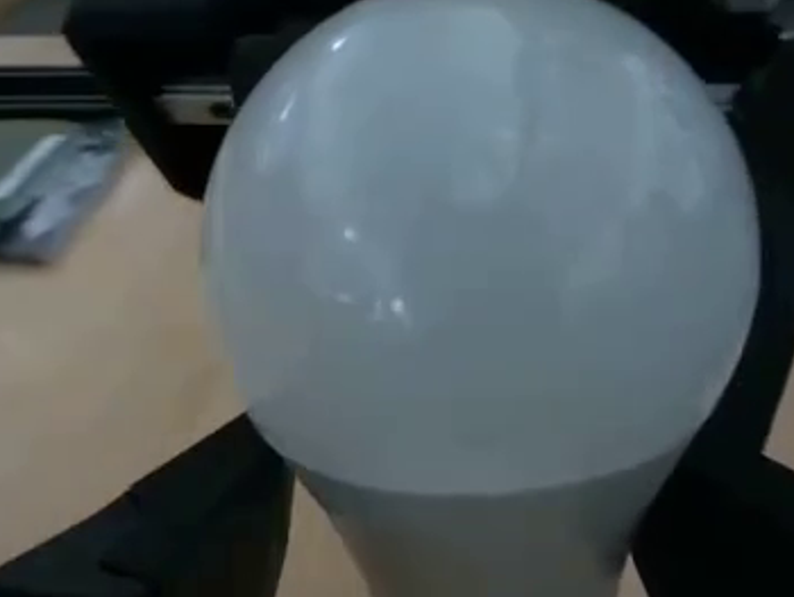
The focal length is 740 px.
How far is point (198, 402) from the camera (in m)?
0.326
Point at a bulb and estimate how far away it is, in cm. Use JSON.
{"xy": [482, 250], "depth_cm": 5.9}
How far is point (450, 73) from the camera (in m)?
0.061
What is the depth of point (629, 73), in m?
0.062
